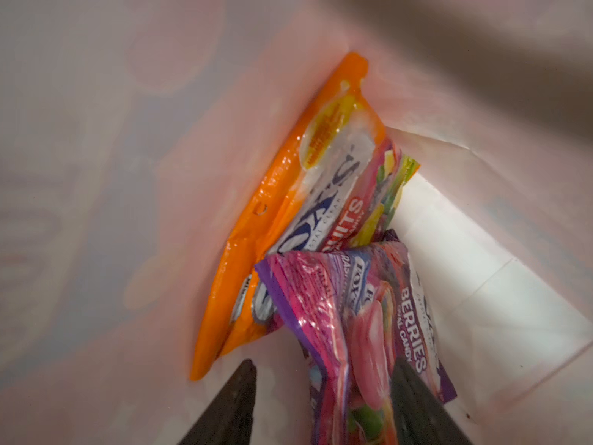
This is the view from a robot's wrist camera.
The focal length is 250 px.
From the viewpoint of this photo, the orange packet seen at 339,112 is 4.2 inches away.
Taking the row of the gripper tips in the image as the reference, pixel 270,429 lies below it.
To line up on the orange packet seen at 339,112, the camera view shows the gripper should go up.
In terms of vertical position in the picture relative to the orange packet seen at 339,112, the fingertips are further down.
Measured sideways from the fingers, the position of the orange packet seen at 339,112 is 0.3 inches to the right.
